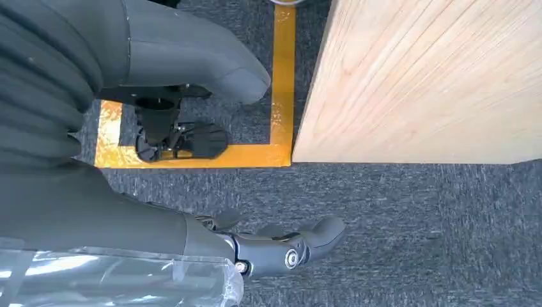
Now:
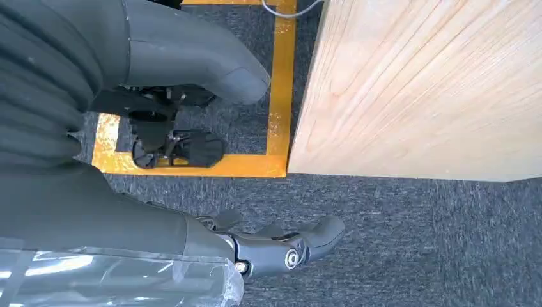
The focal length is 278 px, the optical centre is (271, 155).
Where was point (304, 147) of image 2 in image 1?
[311, 132]
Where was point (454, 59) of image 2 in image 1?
[471, 28]
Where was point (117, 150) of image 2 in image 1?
[120, 144]
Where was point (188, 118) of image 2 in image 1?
[190, 110]
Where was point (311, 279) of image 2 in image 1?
[319, 266]
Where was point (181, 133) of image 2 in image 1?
[184, 125]
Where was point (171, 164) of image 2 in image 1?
[175, 157]
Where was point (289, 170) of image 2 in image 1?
[294, 159]
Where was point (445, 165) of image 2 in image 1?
[451, 147]
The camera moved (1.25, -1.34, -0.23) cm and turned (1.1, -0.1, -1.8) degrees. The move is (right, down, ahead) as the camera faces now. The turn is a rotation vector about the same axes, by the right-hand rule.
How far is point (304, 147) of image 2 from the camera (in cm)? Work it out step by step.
Same point in image 1: (311, 132)
Lens distortion: small
Without the rotation = (311, 132) rotated by (-1.1, 0.1, 1.8) degrees = (312, 139)
Shift in x = 312 - 304 = 8 px, too small to triangulate
Estimated depth: about 47.9 cm
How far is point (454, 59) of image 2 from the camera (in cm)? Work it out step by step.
Same point in image 1: (471, 28)
Lens distortion: small
Without the rotation = (471, 28) rotated by (-1.1, 0.1, 1.8) degrees = (474, 41)
Shift in x = 474 - 454 = 20 px
Pixels from centre = 474 - 271 = 203 px
Depth = (focal length * move right - pixels from centre * move ahead) / shift = (278 * 1.25 - 203 * (-0.23)) / 20 = (347.5 - (-46.69)) / 20 = 394.19 / 20 = 19.7 cm
